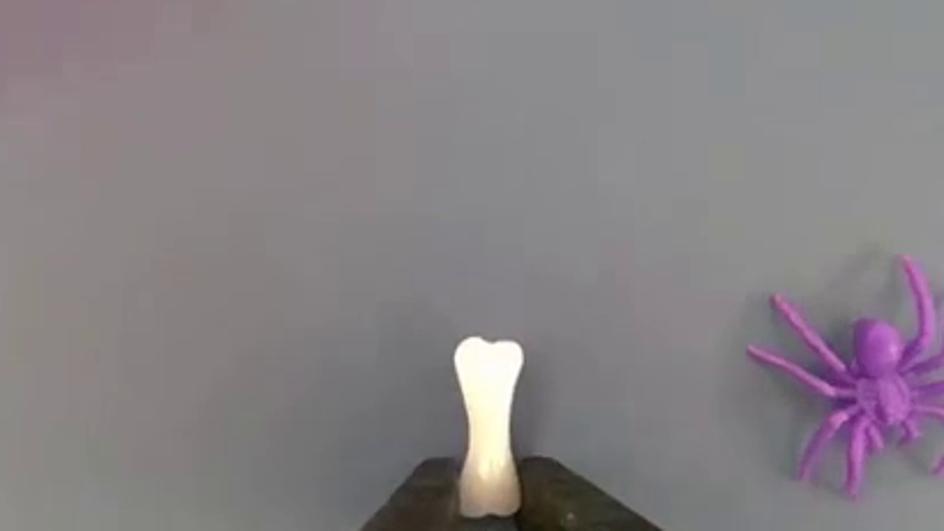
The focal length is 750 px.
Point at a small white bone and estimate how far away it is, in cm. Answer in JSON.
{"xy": [488, 425], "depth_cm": 10.9}
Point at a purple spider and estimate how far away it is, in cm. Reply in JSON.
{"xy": [873, 391], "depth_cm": 10.6}
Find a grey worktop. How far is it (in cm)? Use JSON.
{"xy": [91, 259], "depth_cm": 11.0}
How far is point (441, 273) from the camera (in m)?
0.108
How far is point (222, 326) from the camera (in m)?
0.110
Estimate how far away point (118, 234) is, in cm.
11.0
